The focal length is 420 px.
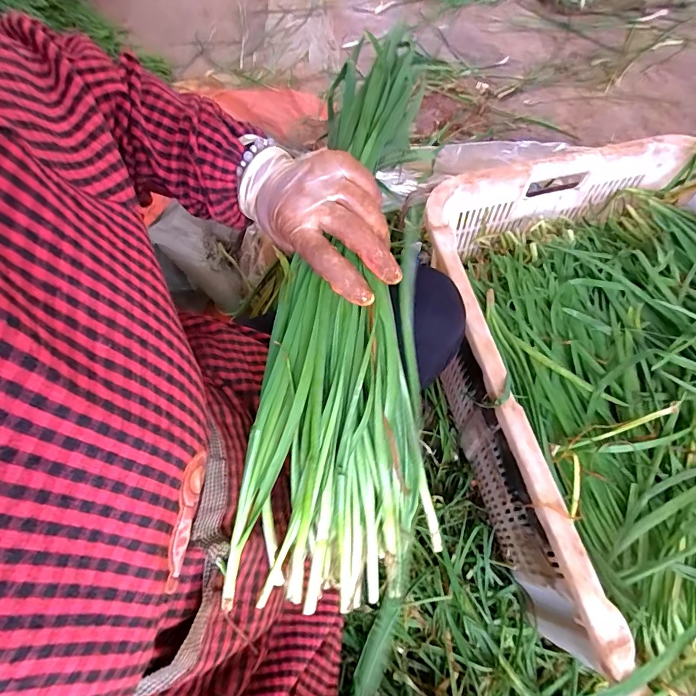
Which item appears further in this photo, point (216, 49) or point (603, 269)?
point (216, 49)

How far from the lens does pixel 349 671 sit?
609mm

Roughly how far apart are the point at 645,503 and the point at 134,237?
0.54 metres

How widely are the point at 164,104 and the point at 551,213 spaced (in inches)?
24.65

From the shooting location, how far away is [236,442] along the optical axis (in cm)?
34.3

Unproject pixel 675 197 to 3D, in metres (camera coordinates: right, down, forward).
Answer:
(0.534, -0.245, 0.678)

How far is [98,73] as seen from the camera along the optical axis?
1.034ft

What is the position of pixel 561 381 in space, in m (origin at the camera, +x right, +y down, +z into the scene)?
(0.277, 0.043, 0.540)

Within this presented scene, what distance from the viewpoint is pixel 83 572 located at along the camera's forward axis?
18.2 centimetres

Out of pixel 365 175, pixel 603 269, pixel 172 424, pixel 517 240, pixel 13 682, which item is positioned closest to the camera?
pixel 13 682

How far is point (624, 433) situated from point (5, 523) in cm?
55.3

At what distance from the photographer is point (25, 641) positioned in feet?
0.52

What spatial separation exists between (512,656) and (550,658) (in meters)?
0.07

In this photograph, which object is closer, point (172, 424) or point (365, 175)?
point (172, 424)

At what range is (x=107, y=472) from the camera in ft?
0.63

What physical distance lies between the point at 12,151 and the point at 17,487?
15.3 cm

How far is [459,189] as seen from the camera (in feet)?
2.04

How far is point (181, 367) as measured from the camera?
253 mm

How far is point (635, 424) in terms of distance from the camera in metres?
0.48

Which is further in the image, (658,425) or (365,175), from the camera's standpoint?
(658,425)

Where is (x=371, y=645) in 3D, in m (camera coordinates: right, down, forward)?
(0.035, 0.443, 0.620)

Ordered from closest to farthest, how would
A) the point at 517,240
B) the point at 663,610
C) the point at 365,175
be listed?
the point at 365,175 → the point at 663,610 → the point at 517,240

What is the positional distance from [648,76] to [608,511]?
4.801 ft
